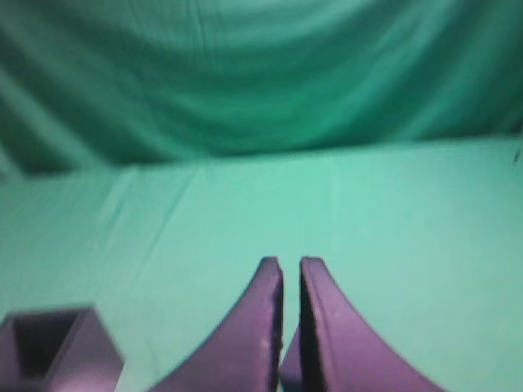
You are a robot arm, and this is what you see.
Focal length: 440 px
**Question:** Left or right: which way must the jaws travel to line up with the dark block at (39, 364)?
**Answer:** Left.

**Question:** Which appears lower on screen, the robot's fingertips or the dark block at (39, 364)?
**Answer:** The dark block at (39, 364).

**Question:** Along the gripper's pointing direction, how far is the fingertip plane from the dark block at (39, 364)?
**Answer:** 19.4 cm.

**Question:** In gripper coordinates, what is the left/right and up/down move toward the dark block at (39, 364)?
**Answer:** Left by 21.7 cm and down by 25.7 cm.

